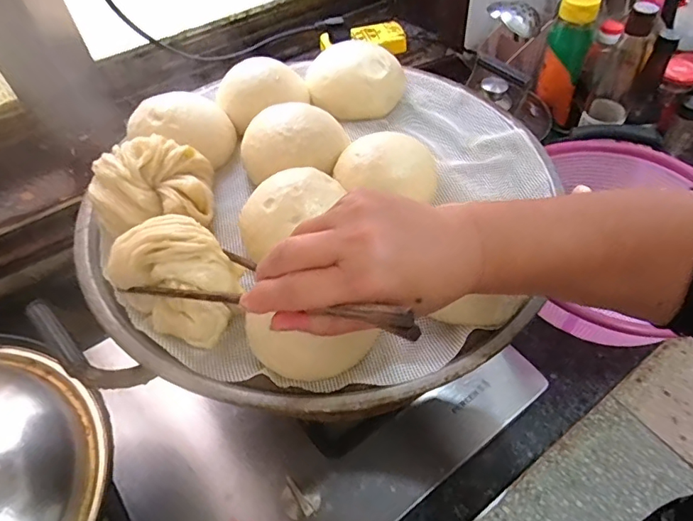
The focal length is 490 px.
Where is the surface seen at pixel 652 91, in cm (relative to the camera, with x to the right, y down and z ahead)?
(47.8, -26.3, 74.6)

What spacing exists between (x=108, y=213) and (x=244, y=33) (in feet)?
1.70

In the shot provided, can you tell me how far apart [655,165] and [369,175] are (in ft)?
1.65

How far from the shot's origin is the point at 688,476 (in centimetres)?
121.0

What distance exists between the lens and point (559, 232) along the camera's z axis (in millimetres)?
258

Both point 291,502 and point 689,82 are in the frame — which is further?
point 689,82

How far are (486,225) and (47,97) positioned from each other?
622 millimetres

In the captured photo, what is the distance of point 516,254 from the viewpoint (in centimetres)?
26.0

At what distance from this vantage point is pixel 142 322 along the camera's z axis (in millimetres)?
356

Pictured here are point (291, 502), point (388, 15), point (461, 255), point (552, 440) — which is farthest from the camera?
point (388, 15)

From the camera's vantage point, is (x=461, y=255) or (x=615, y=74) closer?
(x=461, y=255)

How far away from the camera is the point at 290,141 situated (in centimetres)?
41.5

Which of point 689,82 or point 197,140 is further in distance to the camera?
point 689,82

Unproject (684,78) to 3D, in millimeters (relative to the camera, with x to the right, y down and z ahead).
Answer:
(538, -289, 758)

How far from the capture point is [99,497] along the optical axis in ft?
1.33

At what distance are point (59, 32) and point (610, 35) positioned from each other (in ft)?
2.41

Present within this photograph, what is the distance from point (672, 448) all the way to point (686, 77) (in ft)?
3.28

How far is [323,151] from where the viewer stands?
0.42 metres

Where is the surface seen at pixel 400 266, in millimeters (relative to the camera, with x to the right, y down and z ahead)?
(25, 3, 229)

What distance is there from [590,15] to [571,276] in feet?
2.01

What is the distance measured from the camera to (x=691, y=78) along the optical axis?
2.511 ft

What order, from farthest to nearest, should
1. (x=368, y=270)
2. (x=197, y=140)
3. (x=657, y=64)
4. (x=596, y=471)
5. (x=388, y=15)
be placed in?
(x=596, y=471)
(x=388, y=15)
(x=657, y=64)
(x=197, y=140)
(x=368, y=270)

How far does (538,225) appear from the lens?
0.26 meters
